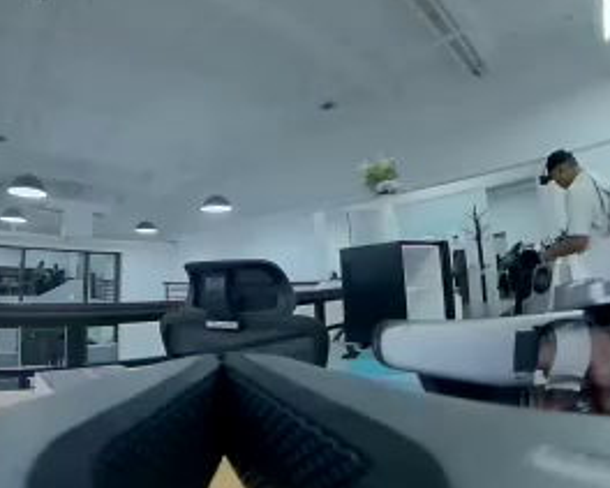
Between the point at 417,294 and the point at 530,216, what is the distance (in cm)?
459.0

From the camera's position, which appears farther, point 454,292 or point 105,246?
point 105,246

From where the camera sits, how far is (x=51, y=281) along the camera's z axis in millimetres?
5555

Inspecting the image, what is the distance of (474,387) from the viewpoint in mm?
160

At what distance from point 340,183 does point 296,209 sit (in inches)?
32.74

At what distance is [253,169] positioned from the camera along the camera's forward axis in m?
5.993

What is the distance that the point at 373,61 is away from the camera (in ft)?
13.451

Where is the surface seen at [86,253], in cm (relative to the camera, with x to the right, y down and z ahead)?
(-418.3, 29.7, 592.7)

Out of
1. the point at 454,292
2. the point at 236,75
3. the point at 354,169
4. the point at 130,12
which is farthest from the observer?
the point at 354,169

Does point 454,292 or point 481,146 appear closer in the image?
point 454,292

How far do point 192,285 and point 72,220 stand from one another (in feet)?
19.840

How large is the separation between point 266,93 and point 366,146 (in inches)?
69.34

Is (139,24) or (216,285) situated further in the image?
(139,24)

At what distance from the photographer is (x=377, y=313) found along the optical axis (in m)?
1.690

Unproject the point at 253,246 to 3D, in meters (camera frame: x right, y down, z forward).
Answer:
(-0.927, 0.052, 6.319)

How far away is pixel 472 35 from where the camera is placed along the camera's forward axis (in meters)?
3.450

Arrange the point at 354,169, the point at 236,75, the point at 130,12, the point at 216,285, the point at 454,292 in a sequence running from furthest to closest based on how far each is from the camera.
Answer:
the point at 354,169 → the point at 236,75 → the point at 130,12 → the point at 454,292 → the point at 216,285

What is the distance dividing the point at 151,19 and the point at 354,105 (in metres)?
3.349

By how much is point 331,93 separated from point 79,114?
3582mm

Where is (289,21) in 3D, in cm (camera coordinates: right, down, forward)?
(-6.5, -226.4, 316.9)

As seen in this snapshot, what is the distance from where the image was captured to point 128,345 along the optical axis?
284.67 inches

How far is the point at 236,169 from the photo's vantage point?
6.094 metres

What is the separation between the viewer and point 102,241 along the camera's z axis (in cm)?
595.7
